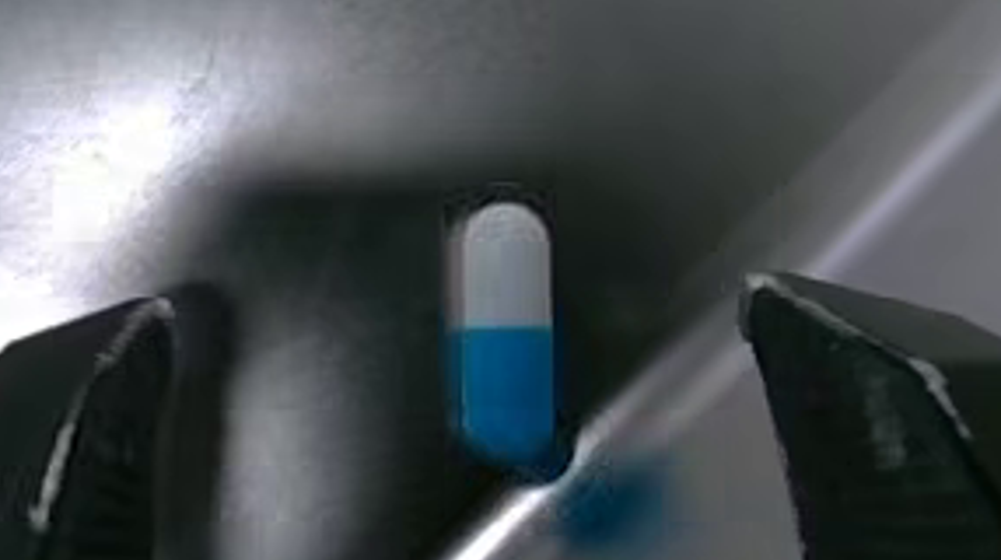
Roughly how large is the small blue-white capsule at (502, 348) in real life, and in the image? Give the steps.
Actual size ~ 2.1 cm
Edges: (495, 204), (509, 466)
Apparent size = sqrt((509 - 495)**2 + (466 - 204)**2) = 262 px
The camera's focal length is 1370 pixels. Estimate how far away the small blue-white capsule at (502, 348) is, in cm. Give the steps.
Distance = focal length * actual size / apparent size = 1370 * 2.1 / 262 = 11.0 cm
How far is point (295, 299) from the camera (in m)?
0.114
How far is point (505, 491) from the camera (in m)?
0.114
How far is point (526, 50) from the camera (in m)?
0.116
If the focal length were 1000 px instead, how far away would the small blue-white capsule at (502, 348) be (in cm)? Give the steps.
Distance = focal length * actual size / apparent size = 1000 * 2.1 / 262 = 8.0 cm
